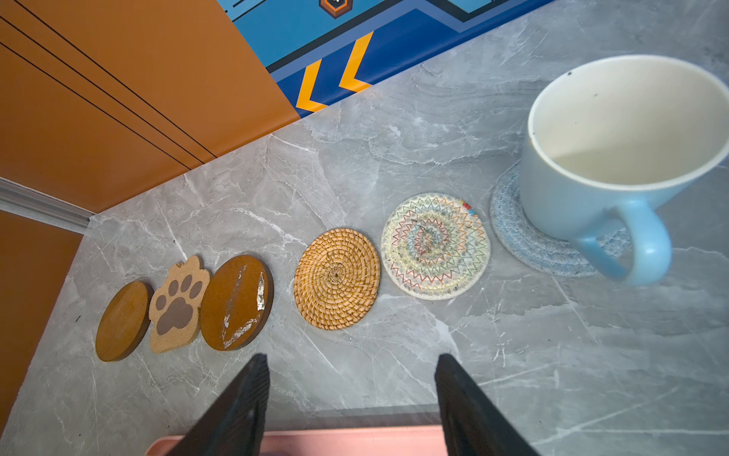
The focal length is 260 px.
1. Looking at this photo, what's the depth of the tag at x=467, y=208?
26 centimetres
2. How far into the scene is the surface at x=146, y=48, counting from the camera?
35 centimetres
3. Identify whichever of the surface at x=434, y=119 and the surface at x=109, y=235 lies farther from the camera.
the surface at x=109, y=235
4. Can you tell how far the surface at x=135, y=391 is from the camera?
34 centimetres
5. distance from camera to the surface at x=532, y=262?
22 centimetres
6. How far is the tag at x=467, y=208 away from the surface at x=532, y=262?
7 centimetres
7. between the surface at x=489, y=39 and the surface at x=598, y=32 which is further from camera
the surface at x=489, y=39
